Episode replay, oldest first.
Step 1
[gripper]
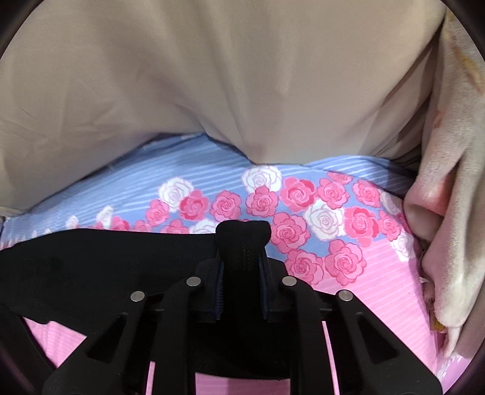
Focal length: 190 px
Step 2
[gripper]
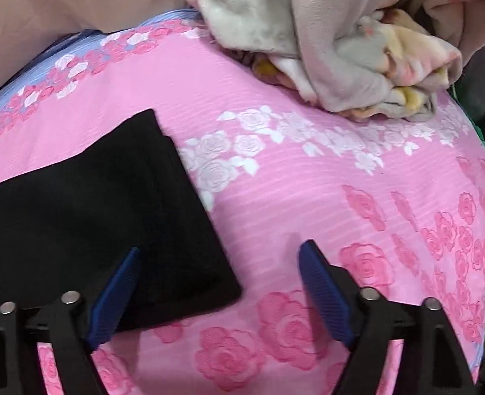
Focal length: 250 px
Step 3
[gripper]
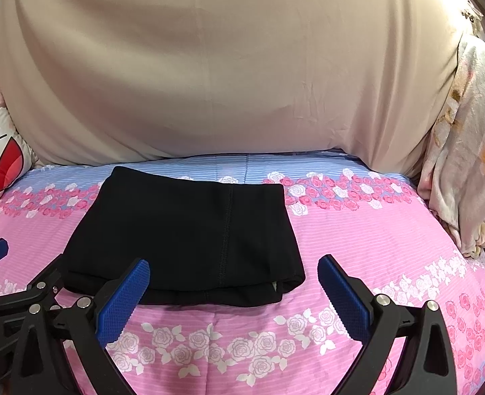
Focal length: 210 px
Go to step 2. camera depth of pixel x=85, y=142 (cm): 20
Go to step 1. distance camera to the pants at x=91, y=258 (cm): 13
